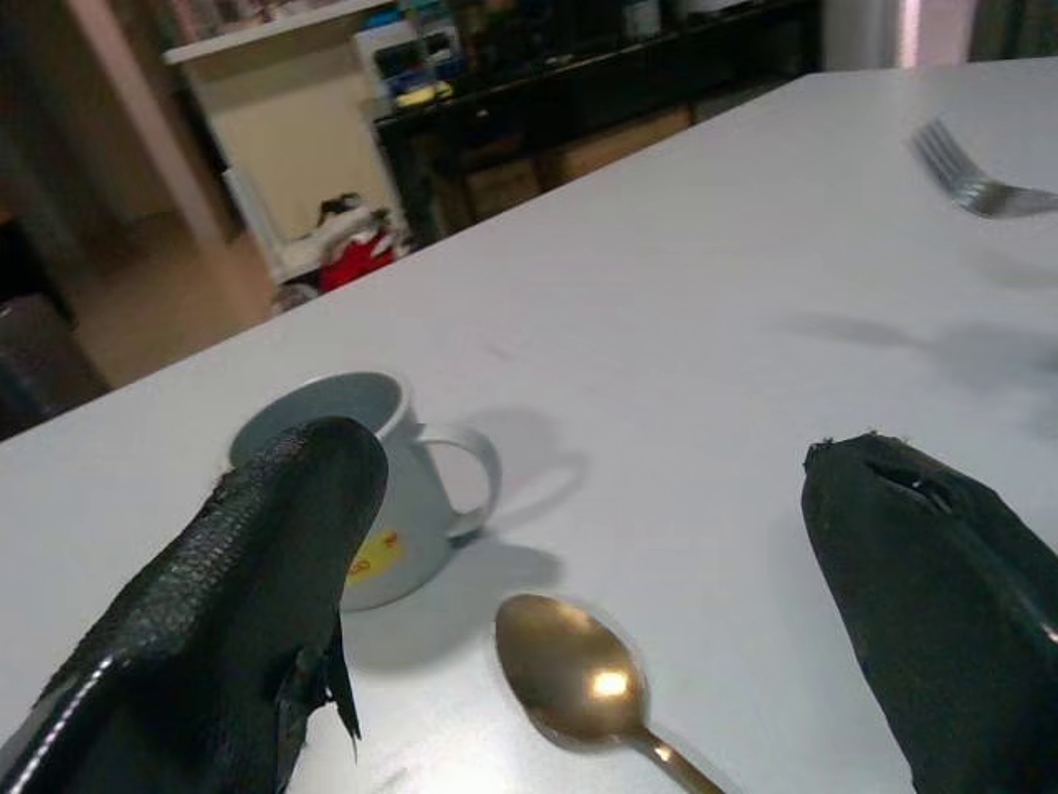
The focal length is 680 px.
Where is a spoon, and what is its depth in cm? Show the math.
Pixel: (581, 675)
Edges: (551, 739), (645, 676)
Size in pixels = √((645 - 551)² + (739 - 676)²) = 113 px
Actual size ≈ 3.8 cm
Depth = focal length · actual size / size in pixels = 680 · 3.8 / 113 = 22.9 cm
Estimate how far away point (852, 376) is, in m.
0.349
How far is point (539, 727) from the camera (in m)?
0.230
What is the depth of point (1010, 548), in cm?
6.5
